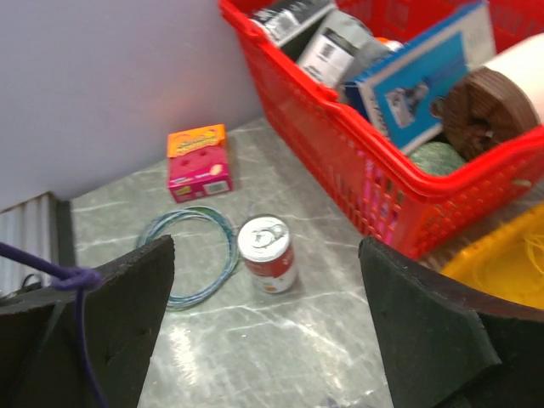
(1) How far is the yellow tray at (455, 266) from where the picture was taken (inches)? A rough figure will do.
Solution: Depth: 15 inches.
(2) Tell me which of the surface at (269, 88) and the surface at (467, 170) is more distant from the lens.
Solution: The surface at (269, 88) is the farther one.
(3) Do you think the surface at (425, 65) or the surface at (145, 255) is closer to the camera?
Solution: The surface at (145, 255) is closer.
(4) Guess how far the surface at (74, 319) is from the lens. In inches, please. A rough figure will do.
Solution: Roughly 3 inches.
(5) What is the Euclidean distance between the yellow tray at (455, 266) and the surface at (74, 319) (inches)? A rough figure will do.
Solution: 16 inches
